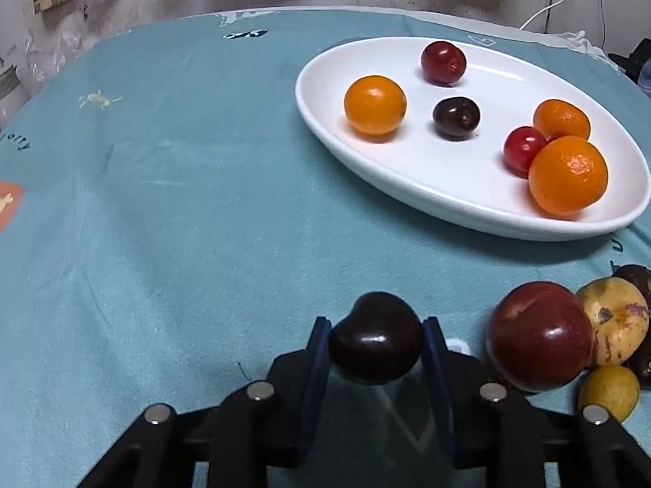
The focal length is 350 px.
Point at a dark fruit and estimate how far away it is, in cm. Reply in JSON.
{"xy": [376, 344], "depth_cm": 10.5}
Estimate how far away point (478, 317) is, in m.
0.140
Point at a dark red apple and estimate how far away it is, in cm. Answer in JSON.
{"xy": [539, 328], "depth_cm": 10.1}
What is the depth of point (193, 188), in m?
0.170
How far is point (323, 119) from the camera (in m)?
0.196
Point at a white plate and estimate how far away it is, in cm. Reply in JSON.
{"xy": [461, 183], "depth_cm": 19.0}
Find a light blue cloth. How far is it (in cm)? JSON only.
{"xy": [178, 239], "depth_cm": 14.7}
